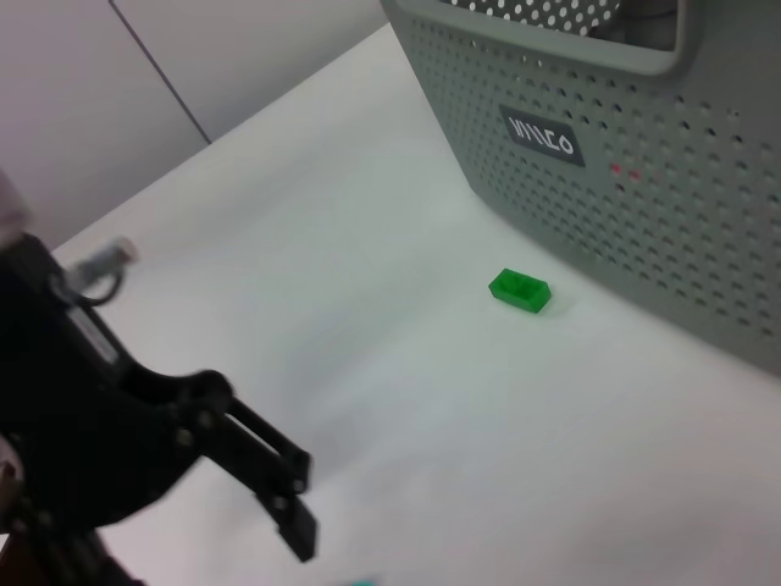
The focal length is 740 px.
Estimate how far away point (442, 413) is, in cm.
37.2
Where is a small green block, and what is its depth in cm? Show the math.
Location: (519, 289)
Opposite edges: (514, 307), (527, 275)
Size in the image = sqrt((527 - 514)^2 + (307 - 275)^2) = 35 px
Physical size: about 1.9 cm
Distance = focal length * physical size / size in the image = 740 * 1.9 / 35 = 40.2 cm
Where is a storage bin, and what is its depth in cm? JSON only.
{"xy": [635, 183], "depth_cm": 28.7}
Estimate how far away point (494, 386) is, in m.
0.369
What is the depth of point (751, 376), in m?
0.312
